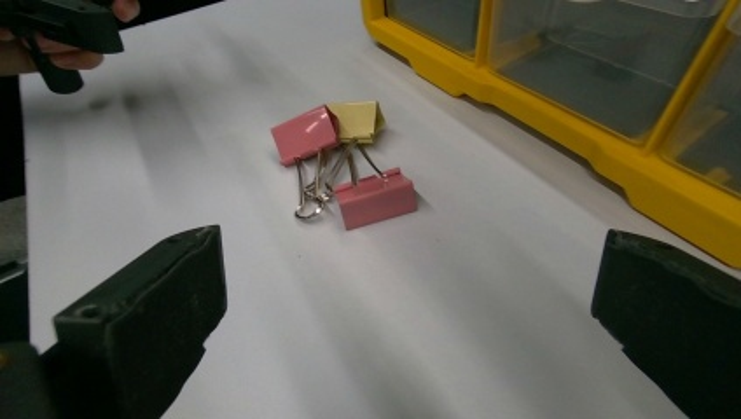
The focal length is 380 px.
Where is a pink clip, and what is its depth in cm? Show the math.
Position in the image: (376, 199)
Edge pixels: (341, 208), (413, 187)
Apparent size = √((413 - 341)² + (208 - 187)²) = 75 px
Physical size ≈ 4.1 cm
Distance = focal length × physical size / apparent size = 380 × 4.1 / 75 = 20.8 cm
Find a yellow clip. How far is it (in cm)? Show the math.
Position in the image: (359, 116)
Edge pixels: (355, 102), (355, 140)
Apparent size = 140 - 102 = 38 px
Physical size ≈ 2.6 cm
Distance = focal length × physical size / apparent size = 380 × 2.6 / 38 = 26.0 cm
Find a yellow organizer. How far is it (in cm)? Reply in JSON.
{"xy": [595, 67], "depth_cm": 19.6}
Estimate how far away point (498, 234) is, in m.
0.201
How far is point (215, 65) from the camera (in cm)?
36.8
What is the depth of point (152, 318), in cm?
6.3
